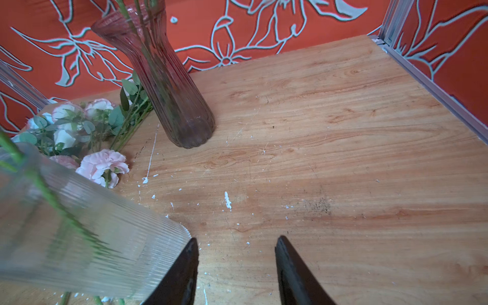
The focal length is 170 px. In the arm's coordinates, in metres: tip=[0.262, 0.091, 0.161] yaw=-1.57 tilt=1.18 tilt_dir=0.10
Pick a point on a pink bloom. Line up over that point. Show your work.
Pink bloom: pixel (104, 160)
Going straight down, the gripper lands at: (266, 275)
Gap right in the picture ≈ -0.283 m
Gap up in the picture ≈ 0.173 m
Picture right, in the arm's axes = (cos(yaw), sin(yaw)) = (cos(-1.57), sin(-1.57)) = (0.001, -1.000)
Picture up, in the arm's axes = (-sin(yaw), cos(yaw)) = (1.000, 0.001)
Move = gap right × picture right + gap up × picture up = -0.283 × (0.001, -1.000) + 0.173 × (1.000, 0.001) = (0.173, 0.283) m
New position = tip + move = (0.262, 0.091) + (0.173, 0.283) = (0.435, 0.374) m
Distance to move = √(0.173² + 0.283²) = 0.332 m
Lined up to begin with (within 0.02 m)? 0.332 ≥ 0.02, so no
